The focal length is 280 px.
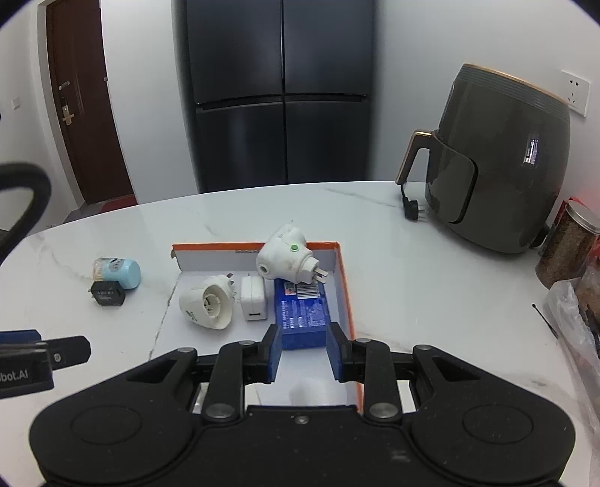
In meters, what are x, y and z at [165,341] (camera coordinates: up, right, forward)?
(-0.094, -0.165, 0.300)

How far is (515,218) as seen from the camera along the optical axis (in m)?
0.349

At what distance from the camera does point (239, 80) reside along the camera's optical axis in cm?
101.5

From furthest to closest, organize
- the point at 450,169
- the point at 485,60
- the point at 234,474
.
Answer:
the point at 485,60, the point at 450,169, the point at 234,474

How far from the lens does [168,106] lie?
994 mm

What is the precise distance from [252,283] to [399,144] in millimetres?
1067

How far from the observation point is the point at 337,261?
0.352 m

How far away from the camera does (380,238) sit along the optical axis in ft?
1.470

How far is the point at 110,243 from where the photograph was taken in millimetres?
452

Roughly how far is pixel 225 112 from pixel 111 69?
610 mm

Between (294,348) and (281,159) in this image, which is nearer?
(294,348)

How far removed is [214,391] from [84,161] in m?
2.685

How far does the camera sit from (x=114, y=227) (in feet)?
1.617

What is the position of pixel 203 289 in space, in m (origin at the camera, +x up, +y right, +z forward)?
(-0.028, -0.105, 0.282)

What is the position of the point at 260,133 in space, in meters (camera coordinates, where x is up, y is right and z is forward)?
(0.597, -0.194, 1.194)

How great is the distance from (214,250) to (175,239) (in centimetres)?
14.0

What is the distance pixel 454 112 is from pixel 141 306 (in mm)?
565

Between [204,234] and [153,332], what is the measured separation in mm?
203

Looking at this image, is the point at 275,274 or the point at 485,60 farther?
the point at 485,60

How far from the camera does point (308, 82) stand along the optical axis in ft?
3.521

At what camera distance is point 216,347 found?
0.296 meters

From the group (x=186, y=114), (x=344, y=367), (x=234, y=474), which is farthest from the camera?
(x=186, y=114)
